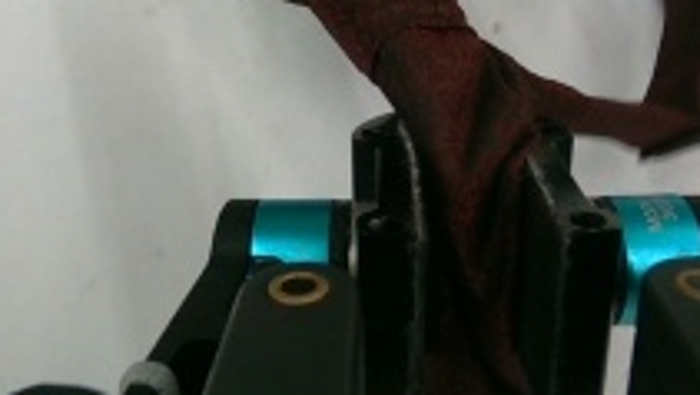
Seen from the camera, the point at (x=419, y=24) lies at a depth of 92 mm.
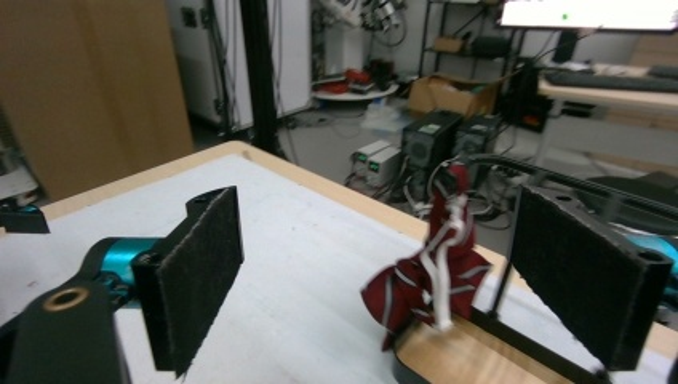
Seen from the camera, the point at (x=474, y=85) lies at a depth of 2523 mm.
